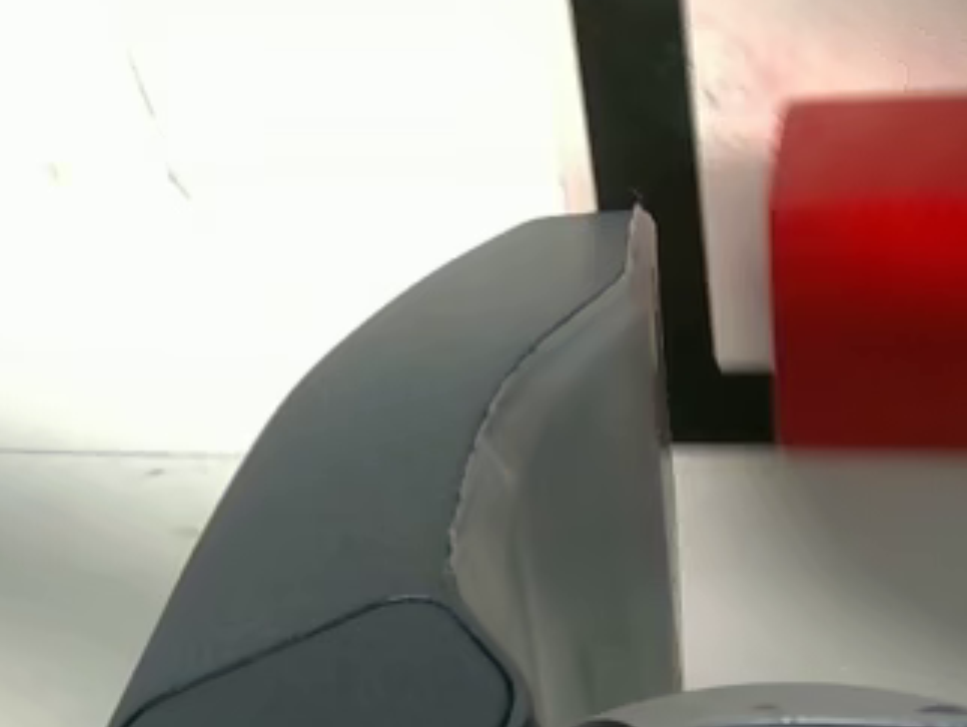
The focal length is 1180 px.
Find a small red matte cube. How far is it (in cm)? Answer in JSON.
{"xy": [932, 217], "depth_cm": 14.8}
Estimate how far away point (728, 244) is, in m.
0.199
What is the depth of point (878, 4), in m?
0.174
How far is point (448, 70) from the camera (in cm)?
19.1
